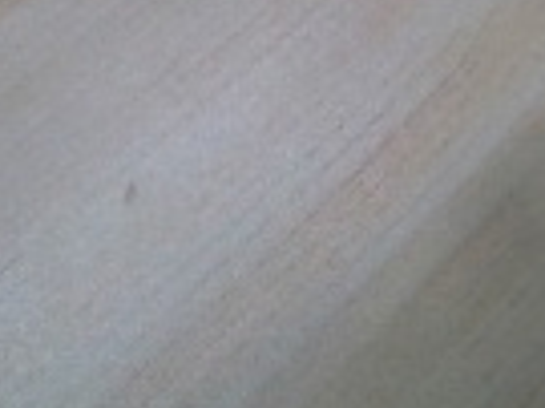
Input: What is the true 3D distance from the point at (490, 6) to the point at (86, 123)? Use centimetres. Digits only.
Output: 5.7
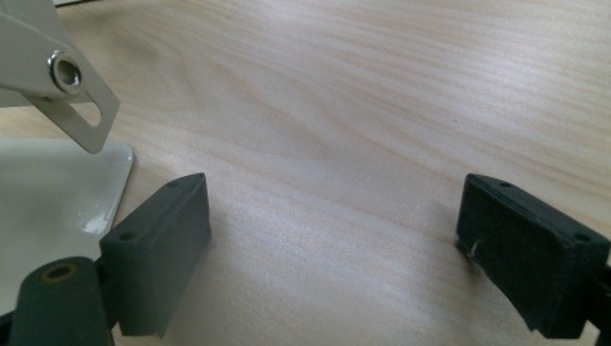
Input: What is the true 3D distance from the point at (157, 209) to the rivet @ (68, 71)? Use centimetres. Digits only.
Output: 3.1
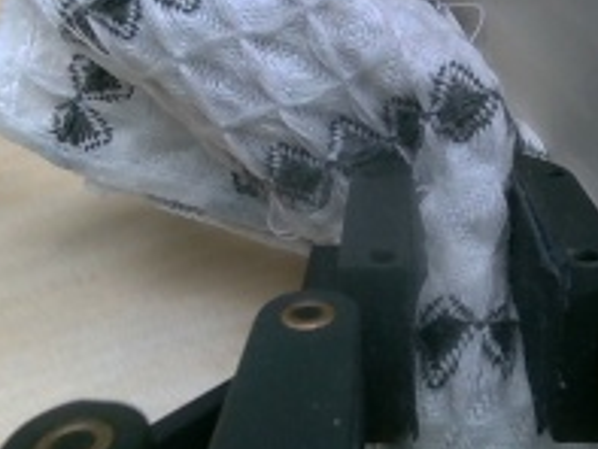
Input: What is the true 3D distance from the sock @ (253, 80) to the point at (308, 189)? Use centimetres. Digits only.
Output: 1.8
